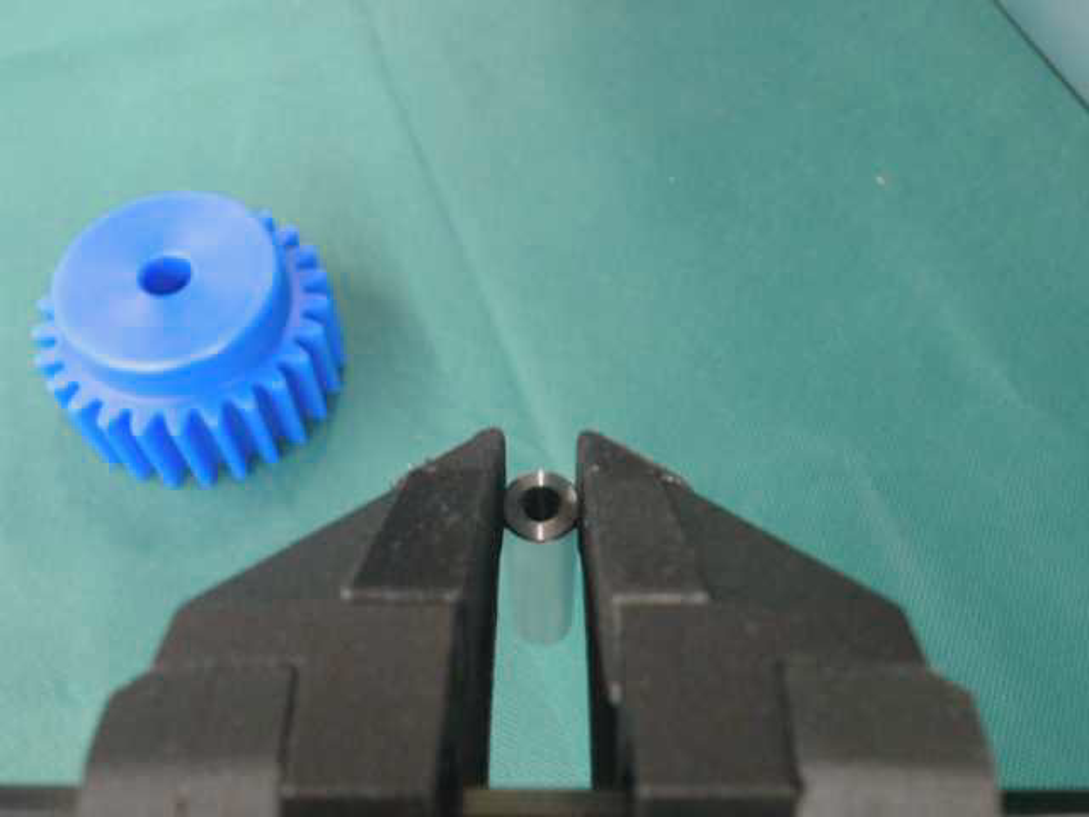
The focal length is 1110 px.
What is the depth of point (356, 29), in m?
0.40
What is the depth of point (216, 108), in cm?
37.9
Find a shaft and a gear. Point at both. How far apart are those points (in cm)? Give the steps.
Shaft: at (545, 504), depth ≈ 15.6 cm
Gear: at (186, 337), depth ≈ 27.6 cm
Difference in the image plane ≈ 9.5 cm
Depth difference = 27.6 − 15.6 = 12.0 cm
Total distance = √(difference in the image plane² + depth difference²) = √(9.5² + 12.0²) = 15.3 cm
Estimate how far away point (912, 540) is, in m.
0.29
